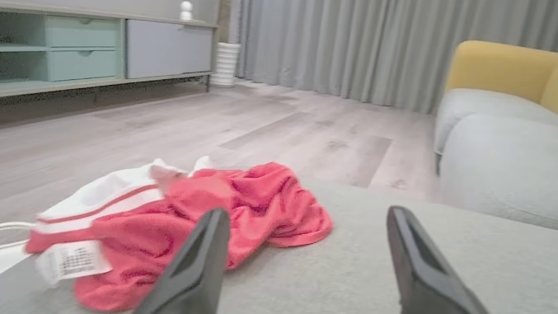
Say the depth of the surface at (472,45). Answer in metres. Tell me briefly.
Relative to the camera, the surface at (472,45) sits at a depth of 2.744 metres.
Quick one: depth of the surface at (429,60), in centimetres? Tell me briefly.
Seen from the camera, the surface at (429,60) lies at a depth of 362.2 centimetres.
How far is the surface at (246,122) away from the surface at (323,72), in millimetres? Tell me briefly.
The surface at (246,122) and the surface at (323,72) sit about 1771 millimetres from each other.
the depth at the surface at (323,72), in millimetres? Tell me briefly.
The surface at (323,72) appears at a camera distance of 3978 millimetres.
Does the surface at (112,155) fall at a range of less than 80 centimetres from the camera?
No
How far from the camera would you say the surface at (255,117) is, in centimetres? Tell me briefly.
From the viewpoint of this photo, the surface at (255,117) is 260.2 centimetres away.
